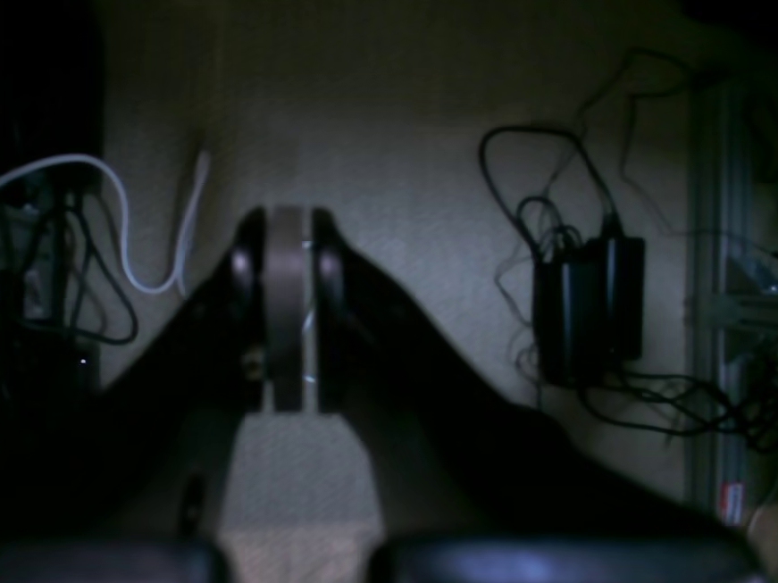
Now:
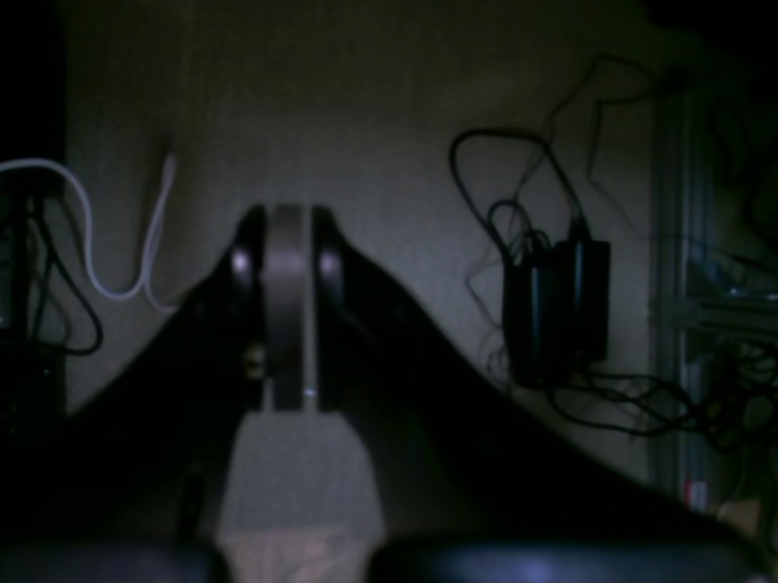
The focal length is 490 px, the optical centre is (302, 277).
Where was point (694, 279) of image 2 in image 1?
[733, 277]
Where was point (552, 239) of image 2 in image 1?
[583, 236]
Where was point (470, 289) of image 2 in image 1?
[499, 286]
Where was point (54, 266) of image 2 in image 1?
[92, 259]
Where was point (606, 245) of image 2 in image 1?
[640, 241]
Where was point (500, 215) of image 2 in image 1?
[530, 211]
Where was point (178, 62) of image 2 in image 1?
[211, 61]
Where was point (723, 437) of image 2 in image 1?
[763, 440]
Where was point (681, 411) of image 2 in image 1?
[719, 411]
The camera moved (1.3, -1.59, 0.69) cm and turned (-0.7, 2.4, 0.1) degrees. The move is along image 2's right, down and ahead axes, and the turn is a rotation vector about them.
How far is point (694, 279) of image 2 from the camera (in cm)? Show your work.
Same point in image 1: (733, 277)
Lens distortion: small
Corrected for the turn = (733, 277) rotated by (0.7, -2.4, -0.1) degrees = (698, 270)
Disparity in y = 270 - 279 = -9 px, too small to triangulate
Depth ≈ 80.8 cm
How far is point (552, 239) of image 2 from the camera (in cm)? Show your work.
Same point in image 1: (583, 236)
Lens distortion: small
Corrected for the turn = (583, 236) rotated by (0.7, -2.4, -0.1) degrees = (557, 230)
Disparity in y = 230 - 239 = -9 px, too small to triangulate
Depth ≈ 84.0 cm
